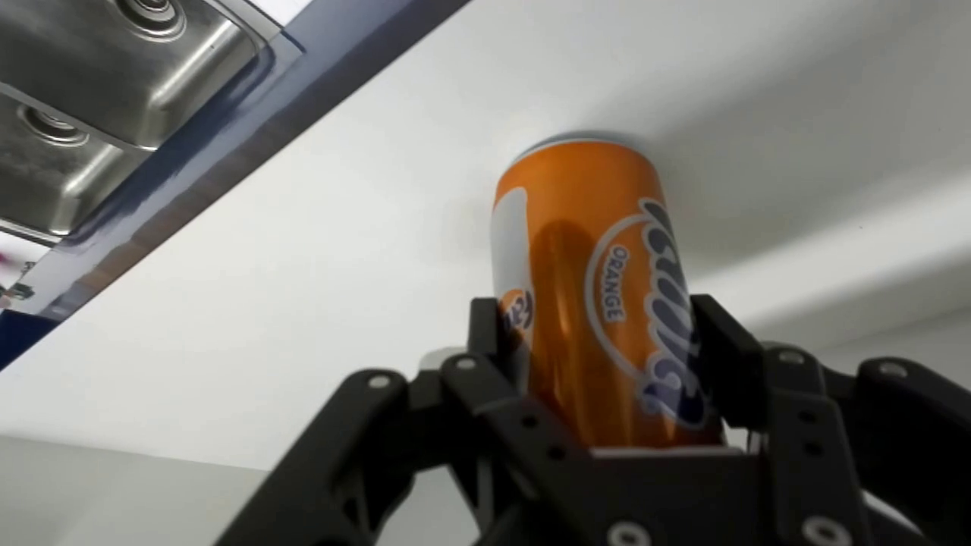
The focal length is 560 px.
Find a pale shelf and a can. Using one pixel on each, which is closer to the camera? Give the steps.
Pale shelf: pixel (340, 303), depth ≈ 24.1 cm
Can: pixel (591, 205), depth ≈ 14.8 cm
Compare the depths: 14.8 < 24.1
Answer: can
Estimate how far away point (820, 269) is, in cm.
26.2
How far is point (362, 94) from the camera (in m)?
0.148
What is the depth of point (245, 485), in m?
0.461
